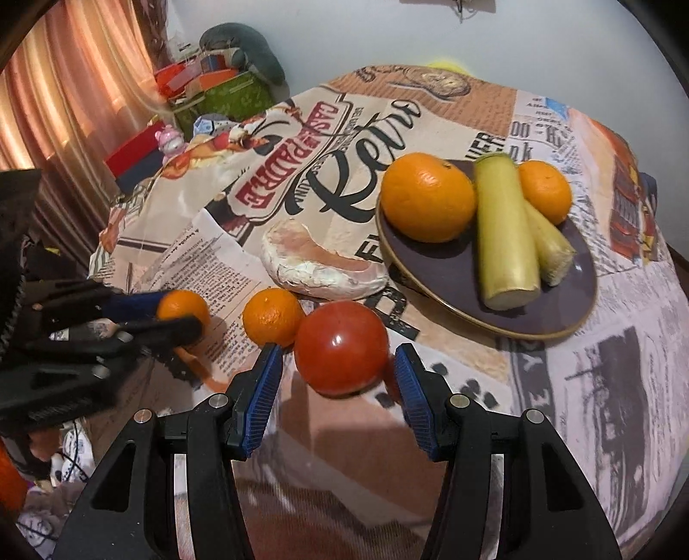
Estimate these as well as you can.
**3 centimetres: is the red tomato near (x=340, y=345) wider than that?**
yes

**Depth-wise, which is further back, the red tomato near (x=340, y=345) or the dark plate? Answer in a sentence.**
From the camera's viewpoint, the farther of the red tomato near (x=340, y=345) and the dark plate is the dark plate.

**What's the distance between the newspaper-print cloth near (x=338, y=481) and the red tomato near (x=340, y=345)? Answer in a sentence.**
The estimated distance from the red tomato near (x=340, y=345) to the newspaper-print cloth near (x=338, y=481) is 7.1 centimetres.

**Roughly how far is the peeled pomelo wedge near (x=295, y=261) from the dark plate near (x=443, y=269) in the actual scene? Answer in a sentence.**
The straight-line distance between the peeled pomelo wedge near (x=295, y=261) and the dark plate near (x=443, y=269) is 9.8 centimetres.

